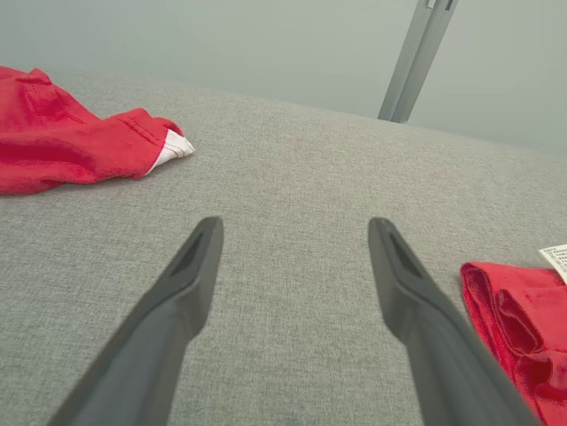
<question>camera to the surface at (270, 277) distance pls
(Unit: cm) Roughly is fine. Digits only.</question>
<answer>21</answer>
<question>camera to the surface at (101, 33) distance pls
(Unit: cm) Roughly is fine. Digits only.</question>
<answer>66</answer>
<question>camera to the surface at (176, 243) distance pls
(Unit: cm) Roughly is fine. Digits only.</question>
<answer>21</answer>
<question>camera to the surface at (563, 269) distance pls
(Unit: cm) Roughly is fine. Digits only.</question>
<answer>23</answer>
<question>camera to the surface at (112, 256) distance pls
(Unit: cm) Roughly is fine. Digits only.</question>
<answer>20</answer>
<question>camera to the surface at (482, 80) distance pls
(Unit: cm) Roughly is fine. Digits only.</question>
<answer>72</answer>
